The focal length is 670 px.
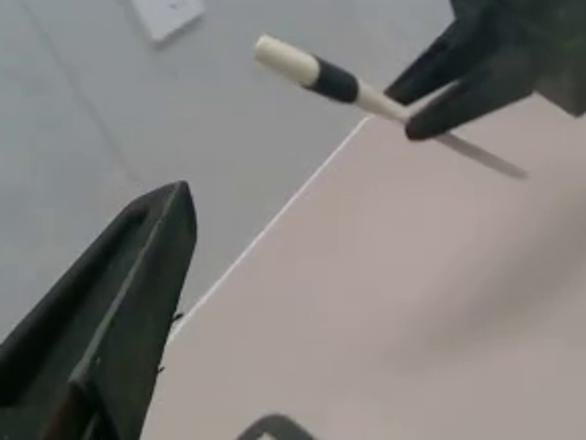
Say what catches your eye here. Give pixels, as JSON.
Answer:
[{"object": "knife", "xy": [323, 74]}]

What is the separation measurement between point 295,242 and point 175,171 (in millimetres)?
183

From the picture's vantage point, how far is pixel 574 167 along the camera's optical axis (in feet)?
2.504

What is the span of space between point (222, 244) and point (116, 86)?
0.740 ft

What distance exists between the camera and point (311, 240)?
2.831 feet

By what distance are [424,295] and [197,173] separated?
0.309 meters

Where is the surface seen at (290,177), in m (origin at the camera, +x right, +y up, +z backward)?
(0.000, 0.060, -0.951)

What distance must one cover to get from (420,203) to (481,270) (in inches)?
6.91

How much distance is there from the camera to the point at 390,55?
1.178 m

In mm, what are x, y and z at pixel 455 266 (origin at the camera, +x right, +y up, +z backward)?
(177, -50, -709)

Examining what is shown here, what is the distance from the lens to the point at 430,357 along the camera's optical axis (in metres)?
0.600

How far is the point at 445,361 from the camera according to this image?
1.931 ft

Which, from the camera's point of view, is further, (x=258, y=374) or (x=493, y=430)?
(x=258, y=374)

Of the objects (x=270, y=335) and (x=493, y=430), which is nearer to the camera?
(x=493, y=430)

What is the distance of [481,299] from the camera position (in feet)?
2.123

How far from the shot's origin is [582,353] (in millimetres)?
536

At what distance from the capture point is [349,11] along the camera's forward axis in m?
1.069
